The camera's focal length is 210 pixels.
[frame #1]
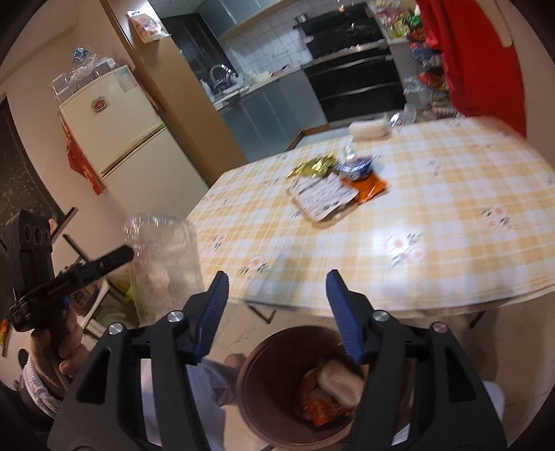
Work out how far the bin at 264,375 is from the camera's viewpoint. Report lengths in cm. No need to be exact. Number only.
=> 38
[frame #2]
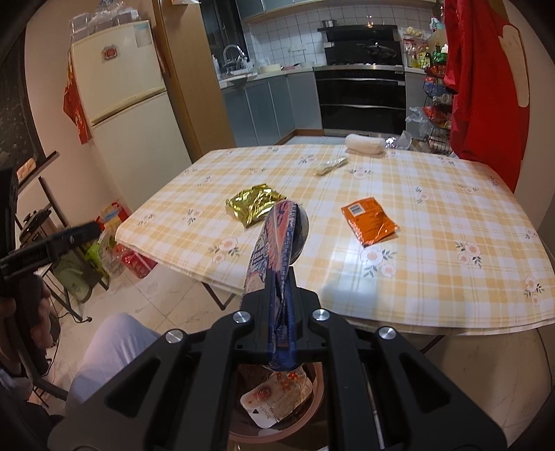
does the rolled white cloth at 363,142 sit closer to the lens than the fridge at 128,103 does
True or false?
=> True
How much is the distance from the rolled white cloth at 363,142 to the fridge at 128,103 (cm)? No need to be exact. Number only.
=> 108
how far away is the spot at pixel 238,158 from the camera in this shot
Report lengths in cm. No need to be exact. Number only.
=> 77
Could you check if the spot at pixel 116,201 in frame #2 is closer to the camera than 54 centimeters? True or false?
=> False
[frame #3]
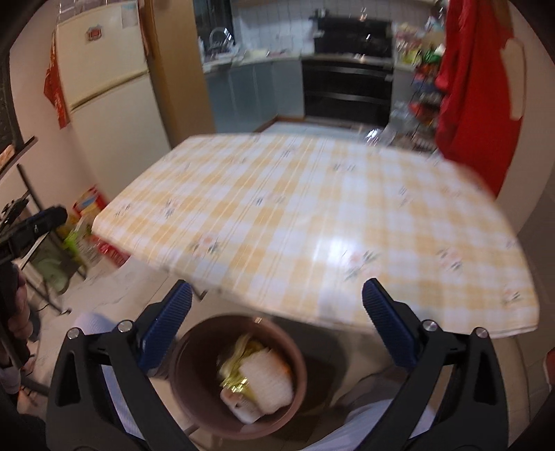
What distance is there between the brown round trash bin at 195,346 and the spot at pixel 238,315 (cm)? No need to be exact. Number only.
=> 13
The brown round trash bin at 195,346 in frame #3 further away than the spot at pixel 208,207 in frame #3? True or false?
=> False
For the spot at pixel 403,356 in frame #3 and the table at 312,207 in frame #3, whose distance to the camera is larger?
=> table at 312,207 in frame #3
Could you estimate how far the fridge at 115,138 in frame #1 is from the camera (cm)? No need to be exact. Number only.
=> 79
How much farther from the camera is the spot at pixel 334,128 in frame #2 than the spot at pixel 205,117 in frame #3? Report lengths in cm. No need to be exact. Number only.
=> 88
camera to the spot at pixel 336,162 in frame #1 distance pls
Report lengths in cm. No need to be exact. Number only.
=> 52
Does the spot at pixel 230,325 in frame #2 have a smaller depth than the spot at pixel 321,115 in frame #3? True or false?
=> True
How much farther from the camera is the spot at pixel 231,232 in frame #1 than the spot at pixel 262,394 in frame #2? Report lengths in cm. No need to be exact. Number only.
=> 22
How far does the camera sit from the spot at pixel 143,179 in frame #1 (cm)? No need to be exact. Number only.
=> 94
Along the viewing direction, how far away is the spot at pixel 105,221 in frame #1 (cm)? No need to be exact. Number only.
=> 112
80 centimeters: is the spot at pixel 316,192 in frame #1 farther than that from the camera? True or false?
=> False
